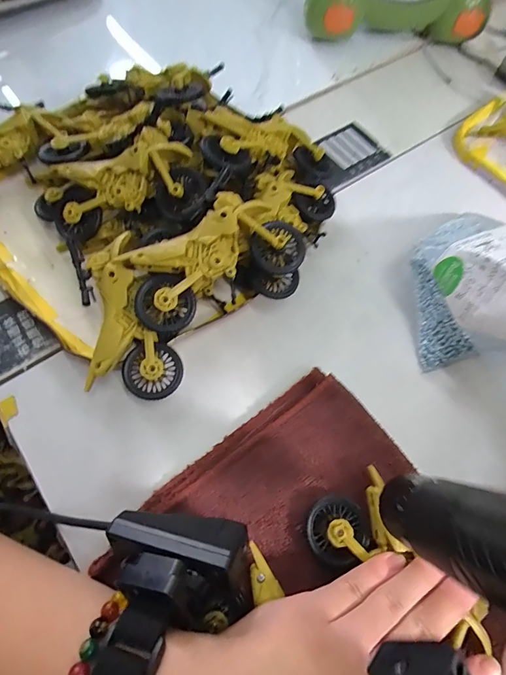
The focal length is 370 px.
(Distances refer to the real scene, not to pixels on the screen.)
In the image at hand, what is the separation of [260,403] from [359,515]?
9.4 cm

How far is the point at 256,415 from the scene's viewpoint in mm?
255

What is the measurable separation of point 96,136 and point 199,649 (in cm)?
33.3

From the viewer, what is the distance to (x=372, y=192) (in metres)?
0.348

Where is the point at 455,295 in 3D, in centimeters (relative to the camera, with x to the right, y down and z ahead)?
(13.1, -2.7, 23.6)

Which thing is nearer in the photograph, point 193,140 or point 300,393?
point 300,393

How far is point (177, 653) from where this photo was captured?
15.7cm

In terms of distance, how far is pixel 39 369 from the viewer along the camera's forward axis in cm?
26.2

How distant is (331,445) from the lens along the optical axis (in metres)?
0.245

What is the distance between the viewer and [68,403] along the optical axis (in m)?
0.254

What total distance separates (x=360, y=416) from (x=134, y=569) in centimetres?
16.1

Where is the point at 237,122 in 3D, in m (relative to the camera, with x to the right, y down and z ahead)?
(-0.012, -0.165, 0.281)

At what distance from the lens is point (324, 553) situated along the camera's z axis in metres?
0.216

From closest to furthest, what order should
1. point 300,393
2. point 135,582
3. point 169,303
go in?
point 135,582, point 169,303, point 300,393

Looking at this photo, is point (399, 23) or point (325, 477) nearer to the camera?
point (325, 477)

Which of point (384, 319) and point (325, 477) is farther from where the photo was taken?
point (384, 319)

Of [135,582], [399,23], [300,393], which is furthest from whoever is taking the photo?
[399,23]

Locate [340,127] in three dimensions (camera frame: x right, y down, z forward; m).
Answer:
(0.089, -0.213, 0.372)

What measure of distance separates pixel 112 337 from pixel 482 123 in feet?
1.375

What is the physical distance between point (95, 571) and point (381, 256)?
1.011ft

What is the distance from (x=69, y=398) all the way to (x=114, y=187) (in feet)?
0.498

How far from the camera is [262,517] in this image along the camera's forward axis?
22.8 centimetres

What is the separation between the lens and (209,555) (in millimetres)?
177
